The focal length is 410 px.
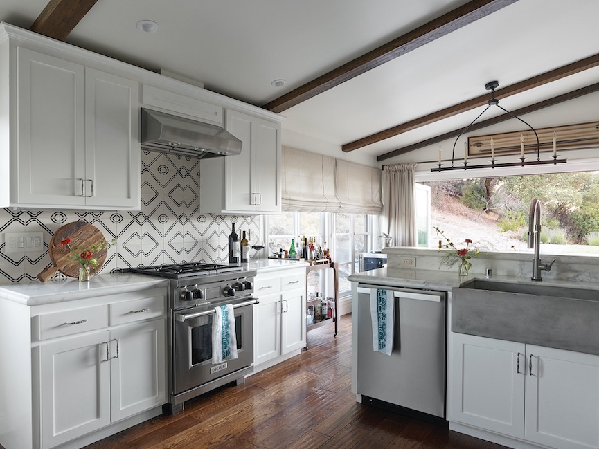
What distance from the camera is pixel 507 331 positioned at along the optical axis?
2.34 metres

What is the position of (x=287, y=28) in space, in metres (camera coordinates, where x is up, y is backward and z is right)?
(1.34, -2.79, -0.08)

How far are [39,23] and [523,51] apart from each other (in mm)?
3878

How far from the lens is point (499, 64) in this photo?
4018 millimetres

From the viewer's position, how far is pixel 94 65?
2649 mm

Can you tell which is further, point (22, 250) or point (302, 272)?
point (302, 272)

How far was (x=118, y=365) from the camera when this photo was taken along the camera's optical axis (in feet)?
8.26

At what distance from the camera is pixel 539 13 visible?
10.5 feet

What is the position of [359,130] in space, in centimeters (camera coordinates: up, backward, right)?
(122, -531, 77)

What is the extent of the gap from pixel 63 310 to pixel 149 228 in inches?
45.8

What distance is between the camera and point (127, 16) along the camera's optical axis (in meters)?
2.46

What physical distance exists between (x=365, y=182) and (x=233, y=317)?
369 cm

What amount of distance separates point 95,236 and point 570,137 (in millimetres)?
5455

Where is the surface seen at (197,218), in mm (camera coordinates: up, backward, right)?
(57, -3746, -933)

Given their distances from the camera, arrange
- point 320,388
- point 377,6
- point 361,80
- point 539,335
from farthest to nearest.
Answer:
1. point 361,80
2. point 320,388
3. point 377,6
4. point 539,335

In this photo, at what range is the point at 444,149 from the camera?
6198 mm

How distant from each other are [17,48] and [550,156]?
18.5 feet

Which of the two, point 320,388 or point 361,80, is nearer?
point 320,388

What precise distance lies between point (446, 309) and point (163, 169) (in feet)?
8.04

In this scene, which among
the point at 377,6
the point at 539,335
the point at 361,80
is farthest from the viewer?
the point at 361,80

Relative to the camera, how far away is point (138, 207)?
291 centimetres

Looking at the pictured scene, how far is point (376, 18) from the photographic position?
2843 millimetres

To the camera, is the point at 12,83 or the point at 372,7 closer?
the point at 12,83
